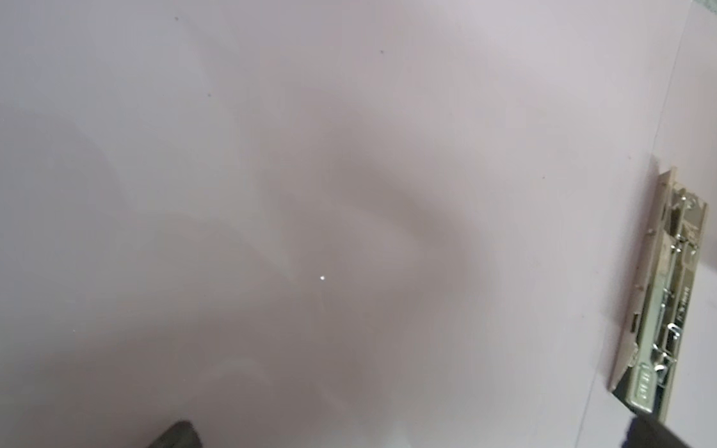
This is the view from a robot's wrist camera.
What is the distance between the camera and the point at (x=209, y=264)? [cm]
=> Looks like 13.0 cm.
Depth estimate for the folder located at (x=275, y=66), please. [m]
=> Maybe 0.141 m.
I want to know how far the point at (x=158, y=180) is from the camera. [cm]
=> Somewhere near 12.9 cm.
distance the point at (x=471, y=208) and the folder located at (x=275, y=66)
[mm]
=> The distance is about 82 mm.
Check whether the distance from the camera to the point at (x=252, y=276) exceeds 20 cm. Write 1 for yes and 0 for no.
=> 0
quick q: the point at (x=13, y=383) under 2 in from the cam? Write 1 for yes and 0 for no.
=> 0
